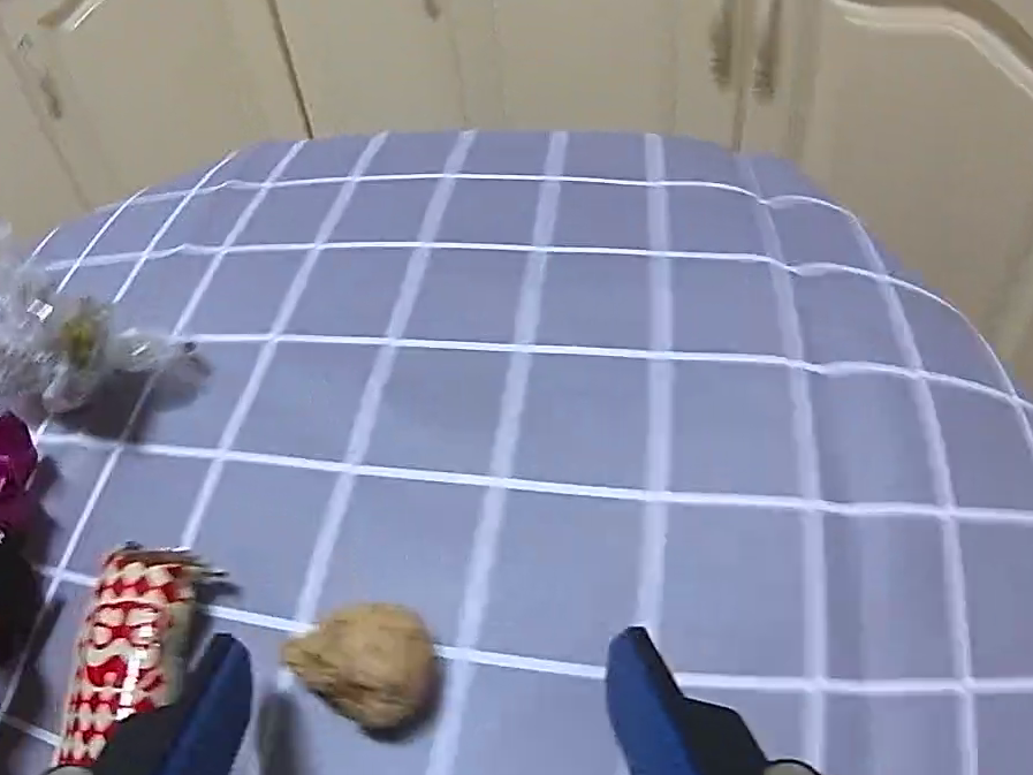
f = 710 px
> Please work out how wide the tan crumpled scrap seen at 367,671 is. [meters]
0.022 meters
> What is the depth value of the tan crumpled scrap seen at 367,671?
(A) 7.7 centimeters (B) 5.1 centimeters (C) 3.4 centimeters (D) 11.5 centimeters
D
